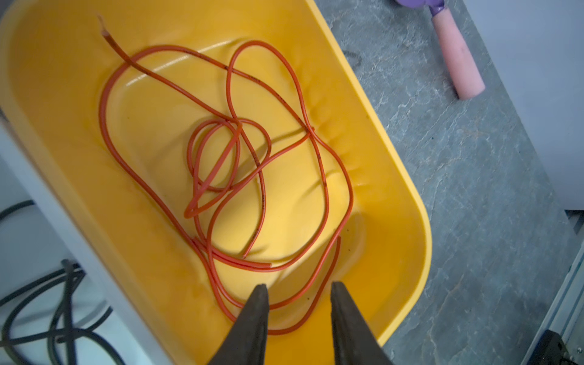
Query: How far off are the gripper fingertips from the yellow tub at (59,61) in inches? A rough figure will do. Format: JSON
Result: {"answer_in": 6}
